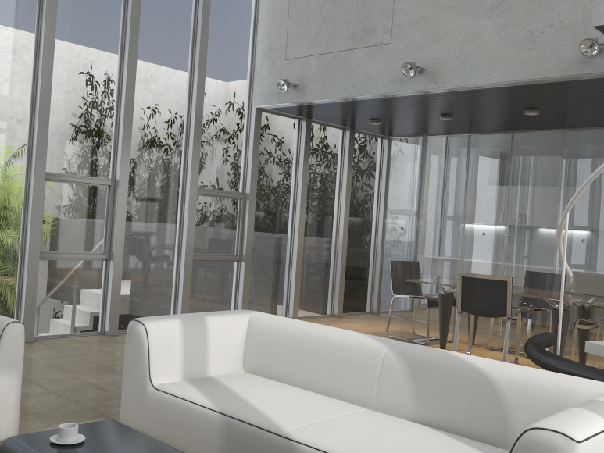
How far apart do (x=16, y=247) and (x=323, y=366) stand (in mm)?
3939

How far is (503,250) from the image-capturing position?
29.9 feet

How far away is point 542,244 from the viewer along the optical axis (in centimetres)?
879

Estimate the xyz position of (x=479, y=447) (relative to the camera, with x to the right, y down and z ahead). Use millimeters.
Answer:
(773, 962, 3040)

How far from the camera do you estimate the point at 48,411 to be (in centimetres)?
442

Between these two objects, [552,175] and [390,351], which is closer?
[390,351]

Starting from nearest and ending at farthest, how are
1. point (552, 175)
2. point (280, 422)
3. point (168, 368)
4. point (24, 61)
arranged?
point (280, 422) → point (168, 368) → point (24, 61) → point (552, 175)

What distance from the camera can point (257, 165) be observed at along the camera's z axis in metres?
8.56

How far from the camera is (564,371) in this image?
3543mm

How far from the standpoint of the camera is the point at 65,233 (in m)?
6.88

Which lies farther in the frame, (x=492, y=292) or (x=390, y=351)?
(x=492, y=292)

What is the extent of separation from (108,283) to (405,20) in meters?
4.08

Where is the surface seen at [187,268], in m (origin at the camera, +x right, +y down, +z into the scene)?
(-1.30, 0.47, 7.87)

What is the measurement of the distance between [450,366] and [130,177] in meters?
4.92

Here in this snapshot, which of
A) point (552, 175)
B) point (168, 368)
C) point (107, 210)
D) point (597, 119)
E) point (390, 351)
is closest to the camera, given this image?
point (390, 351)

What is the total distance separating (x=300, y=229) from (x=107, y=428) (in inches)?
251

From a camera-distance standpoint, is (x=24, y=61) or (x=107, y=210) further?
(x=107, y=210)

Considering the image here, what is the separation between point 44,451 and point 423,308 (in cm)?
782

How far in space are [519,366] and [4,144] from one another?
5122 mm

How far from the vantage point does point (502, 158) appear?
9175 mm

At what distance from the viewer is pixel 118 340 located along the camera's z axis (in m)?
6.98

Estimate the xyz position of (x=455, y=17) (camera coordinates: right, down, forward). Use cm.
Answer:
(146, -200, 660)

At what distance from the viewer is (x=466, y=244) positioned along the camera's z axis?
9537 mm
